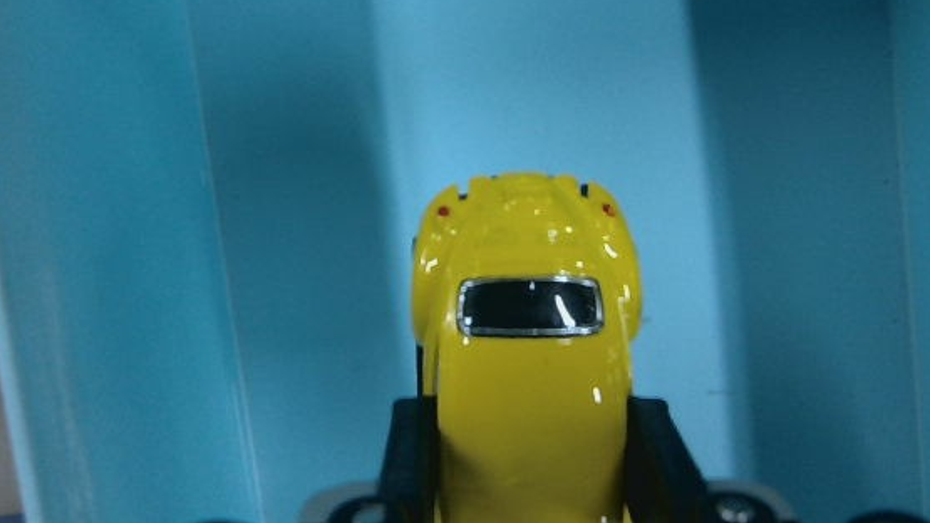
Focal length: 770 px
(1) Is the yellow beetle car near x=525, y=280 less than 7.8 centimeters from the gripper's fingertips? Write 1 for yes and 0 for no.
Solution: 1
